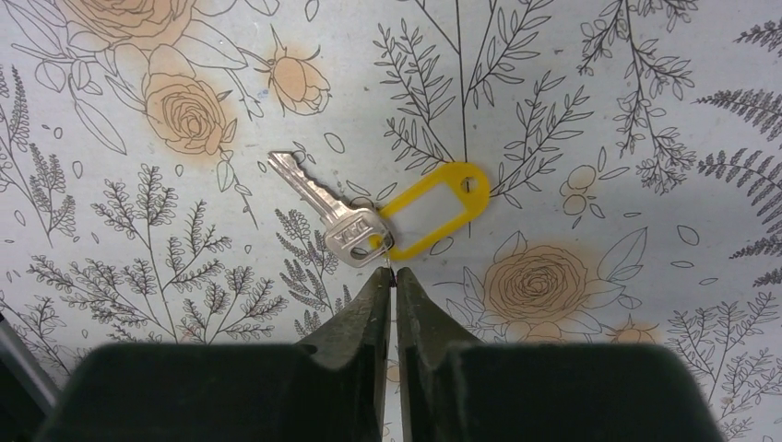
How far must you still advance to be level with the yellow-tagged key at (460, 175)?
=> about 0.8 in
Where does the yellow-tagged key at (460, 175) sit laterally compared with the fingertips?
=> right: 0.9 in
